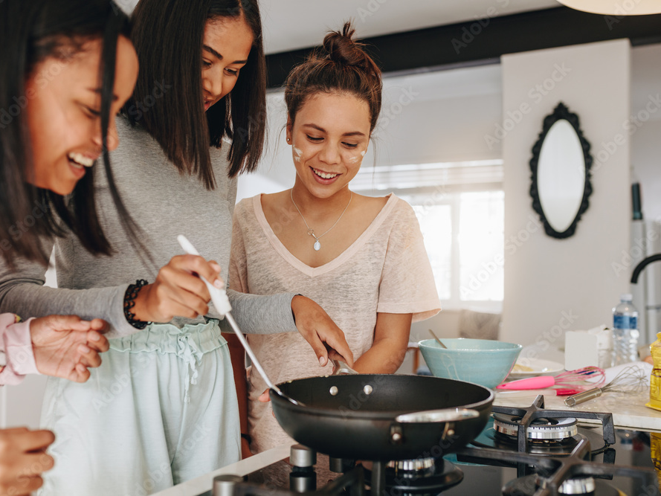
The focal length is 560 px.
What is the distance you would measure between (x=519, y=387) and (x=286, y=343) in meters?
0.59

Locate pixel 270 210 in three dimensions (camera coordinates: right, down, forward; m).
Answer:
(-0.16, -0.10, 1.50)

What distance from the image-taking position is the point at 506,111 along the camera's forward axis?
389 cm

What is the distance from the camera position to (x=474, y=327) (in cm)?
531

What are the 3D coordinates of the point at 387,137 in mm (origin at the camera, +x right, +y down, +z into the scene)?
(580, -1123, 5684)

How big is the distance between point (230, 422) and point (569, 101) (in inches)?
135

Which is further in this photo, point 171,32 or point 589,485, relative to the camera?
point 171,32

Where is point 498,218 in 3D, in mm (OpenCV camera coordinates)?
(1696, -301, 5678)

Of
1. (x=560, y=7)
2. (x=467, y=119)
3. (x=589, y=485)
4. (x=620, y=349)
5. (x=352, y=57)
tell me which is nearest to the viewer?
(x=589, y=485)

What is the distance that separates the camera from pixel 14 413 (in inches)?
114

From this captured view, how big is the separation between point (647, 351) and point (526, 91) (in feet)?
7.30

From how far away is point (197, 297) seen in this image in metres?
0.71

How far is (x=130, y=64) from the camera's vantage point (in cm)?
63

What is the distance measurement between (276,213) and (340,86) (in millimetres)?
367

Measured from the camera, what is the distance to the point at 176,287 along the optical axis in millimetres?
704

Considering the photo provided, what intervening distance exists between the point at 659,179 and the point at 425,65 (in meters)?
3.35

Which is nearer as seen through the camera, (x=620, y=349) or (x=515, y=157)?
(x=620, y=349)

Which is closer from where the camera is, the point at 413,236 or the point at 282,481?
the point at 282,481

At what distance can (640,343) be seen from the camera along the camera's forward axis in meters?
4.40

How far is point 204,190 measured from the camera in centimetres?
105

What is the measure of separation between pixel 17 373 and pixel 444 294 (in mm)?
5517

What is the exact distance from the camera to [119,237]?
94 centimetres

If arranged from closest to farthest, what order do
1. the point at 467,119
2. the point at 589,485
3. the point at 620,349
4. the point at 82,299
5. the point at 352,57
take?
the point at 589,485, the point at 82,299, the point at 352,57, the point at 620,349, the point at 467,119
